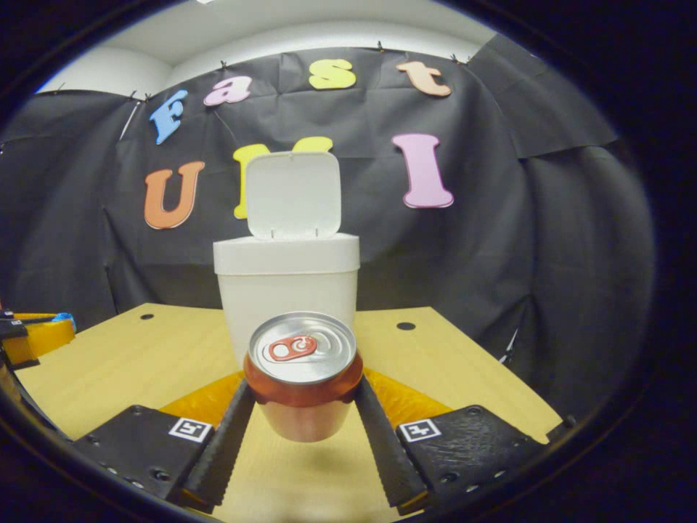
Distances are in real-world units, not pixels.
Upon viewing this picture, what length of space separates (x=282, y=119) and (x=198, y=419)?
3.029 feet

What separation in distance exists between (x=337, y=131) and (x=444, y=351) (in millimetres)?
805

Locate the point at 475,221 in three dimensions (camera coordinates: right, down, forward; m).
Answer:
(0.435, -0.154, 0.696)

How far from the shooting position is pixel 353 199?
0.700 meters

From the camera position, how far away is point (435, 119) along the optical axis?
64.2cm

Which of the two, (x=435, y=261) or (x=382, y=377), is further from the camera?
(x=435, y=261)

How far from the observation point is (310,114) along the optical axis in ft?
2.232

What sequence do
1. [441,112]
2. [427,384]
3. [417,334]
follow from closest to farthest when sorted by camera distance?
[427,384] < [417,334] < [441,112]

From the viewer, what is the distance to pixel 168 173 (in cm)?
67.0

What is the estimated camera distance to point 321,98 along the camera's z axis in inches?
26.55

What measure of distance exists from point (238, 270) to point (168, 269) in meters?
0.696

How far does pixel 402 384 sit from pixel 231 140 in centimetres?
93.2

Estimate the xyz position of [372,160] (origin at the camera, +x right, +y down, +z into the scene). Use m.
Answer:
(0.088, -0.370, 0.690)

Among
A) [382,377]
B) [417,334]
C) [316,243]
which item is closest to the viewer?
[382,377]

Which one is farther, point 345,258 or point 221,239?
point 221,239

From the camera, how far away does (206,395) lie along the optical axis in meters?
0.085

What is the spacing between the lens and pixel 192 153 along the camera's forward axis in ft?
2.207

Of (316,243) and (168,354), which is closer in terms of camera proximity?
(316,243)

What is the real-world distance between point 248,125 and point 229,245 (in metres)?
0.725

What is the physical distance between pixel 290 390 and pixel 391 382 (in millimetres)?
60

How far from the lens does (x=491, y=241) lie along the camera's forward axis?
2.291ft

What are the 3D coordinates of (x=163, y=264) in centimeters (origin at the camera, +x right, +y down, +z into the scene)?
(-70.2, 0.7, 69.0)

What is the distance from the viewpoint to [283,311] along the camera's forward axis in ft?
0.931
